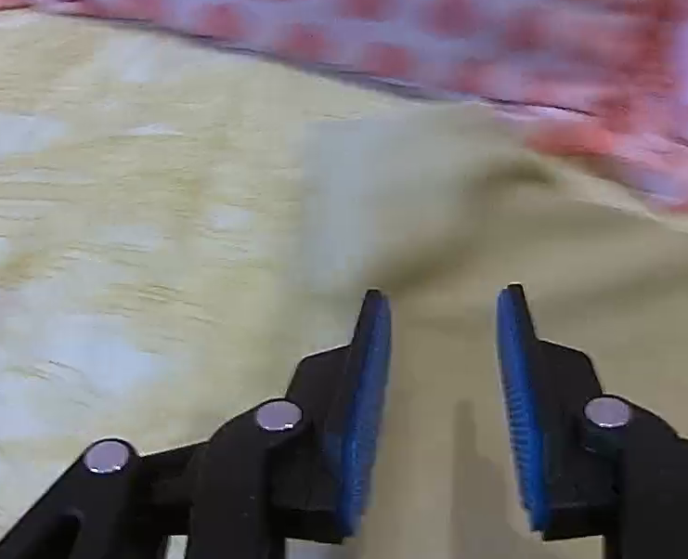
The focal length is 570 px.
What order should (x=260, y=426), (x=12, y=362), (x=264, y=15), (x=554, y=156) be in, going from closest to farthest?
1. (x=260, y=426)
2. (x=12, y=362)
3. (x=264, y=15)
4. (x=554, y=156)

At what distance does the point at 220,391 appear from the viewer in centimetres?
17.5

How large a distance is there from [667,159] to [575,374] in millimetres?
268

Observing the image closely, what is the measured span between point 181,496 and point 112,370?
10.2 cm

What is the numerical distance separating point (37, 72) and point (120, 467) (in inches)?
8.29

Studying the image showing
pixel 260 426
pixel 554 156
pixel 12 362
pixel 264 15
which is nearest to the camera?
pixel 260 426

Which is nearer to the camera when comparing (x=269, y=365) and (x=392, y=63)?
(x=269, y=365)

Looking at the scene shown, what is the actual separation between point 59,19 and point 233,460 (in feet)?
0.835

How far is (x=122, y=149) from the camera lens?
21.2 centimetres

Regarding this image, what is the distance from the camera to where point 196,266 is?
0.196 m

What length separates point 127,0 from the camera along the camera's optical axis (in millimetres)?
235

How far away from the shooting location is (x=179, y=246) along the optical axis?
0.197 m

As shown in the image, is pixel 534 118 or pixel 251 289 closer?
pixel 251 289

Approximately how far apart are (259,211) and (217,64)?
8.6 centimetres

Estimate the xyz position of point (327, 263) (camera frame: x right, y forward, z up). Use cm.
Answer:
(-0.6, 21.0, 0.6)

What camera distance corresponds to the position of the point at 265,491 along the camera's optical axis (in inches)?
2.90

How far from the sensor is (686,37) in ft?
1.030

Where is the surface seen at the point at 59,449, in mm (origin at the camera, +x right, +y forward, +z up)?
(-84, 150, -53)

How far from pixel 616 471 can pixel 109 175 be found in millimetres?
195

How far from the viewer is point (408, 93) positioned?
27.5 centimetres

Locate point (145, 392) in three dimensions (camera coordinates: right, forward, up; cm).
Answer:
(-6.1, 16.7, -3.6)

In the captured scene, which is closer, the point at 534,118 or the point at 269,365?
the point at 269,365

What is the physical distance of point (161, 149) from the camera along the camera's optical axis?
21.8 cm
